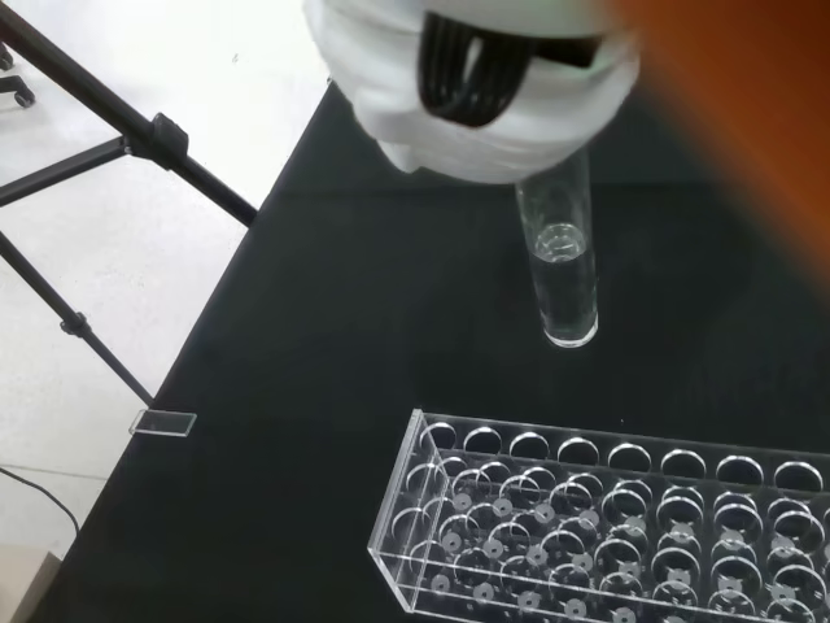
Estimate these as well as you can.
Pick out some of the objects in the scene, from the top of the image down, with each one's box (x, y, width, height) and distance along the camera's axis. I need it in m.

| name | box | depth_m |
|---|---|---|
| black metal tripod | [0, 3, 257, 403] | 0.657 |
| clear acrylic tube rack | [368, 410, 462, 213] | 0.439 |
| beige box | [0, 544, 61, 79] | 0.498 |

